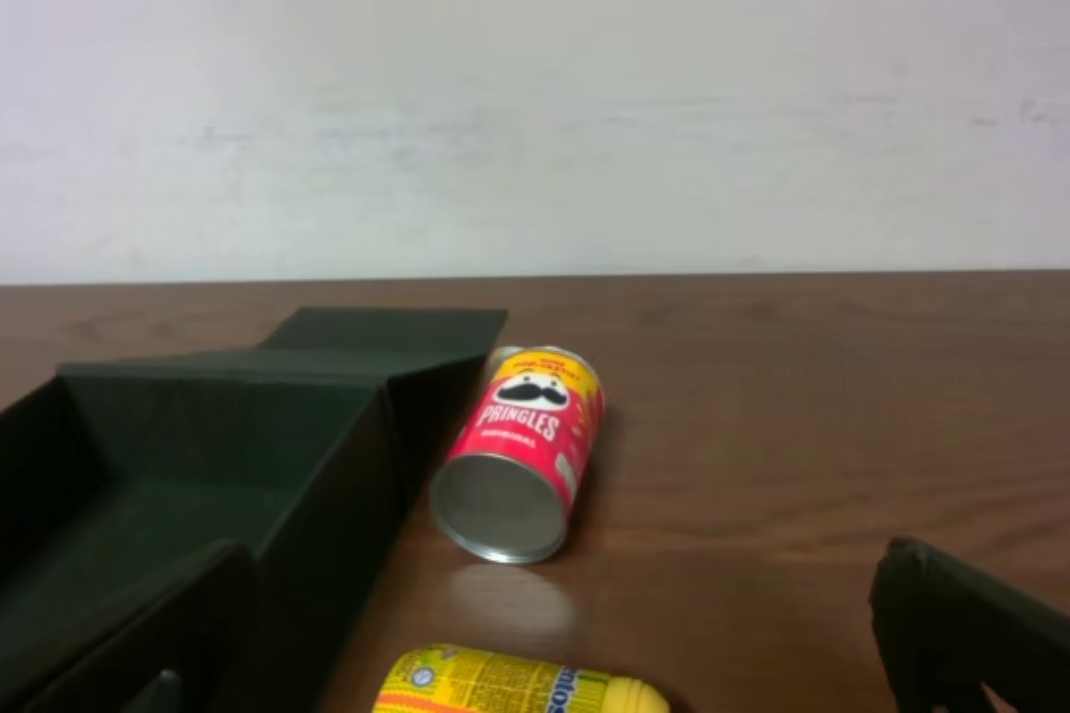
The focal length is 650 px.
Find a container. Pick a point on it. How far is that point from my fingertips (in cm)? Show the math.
Where the fingertips would meet: at (555, 589), depth ≈ 9.5 cm
Container: at (508, 478), depth ≈ 29.3 cm
Forward = object depth - fingertip depth = 29.3 - 9.5 = 19.8 cm
Right of the fingertips ≈ -2.2 cm
Down from the fingertips ≈ 2.2 cm
Total distance = √(forward² + right² + down²) = √(19.8² + (-2.2)² + 2.2²) = 20.0 cm
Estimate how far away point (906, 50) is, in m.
0.488
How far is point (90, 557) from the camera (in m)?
0.336
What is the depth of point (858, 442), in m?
0.381
